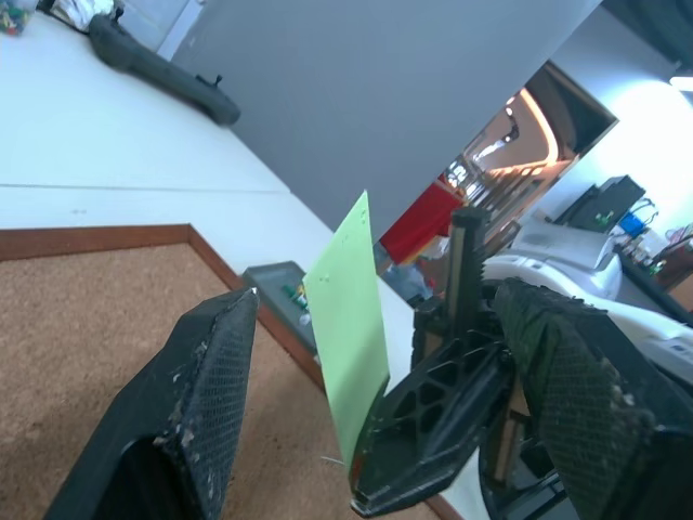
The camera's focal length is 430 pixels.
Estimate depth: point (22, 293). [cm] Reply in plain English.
In camera coordinates, point (22, 293) has a depth of 17.9 centimetres.

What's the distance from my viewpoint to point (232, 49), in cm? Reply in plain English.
Point (232, 49) lies at roughly 80.3 centimetres from the camera.

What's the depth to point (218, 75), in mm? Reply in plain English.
From the viewpoint of this photo, point (218, 75) is 756 millimetres away.

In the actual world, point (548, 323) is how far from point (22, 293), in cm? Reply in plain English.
Straight-line distance, point (548, 323) to point (22, 293): 20.3 centimetres.

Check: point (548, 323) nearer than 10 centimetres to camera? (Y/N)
Y

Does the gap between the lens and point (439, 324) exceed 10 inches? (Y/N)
N

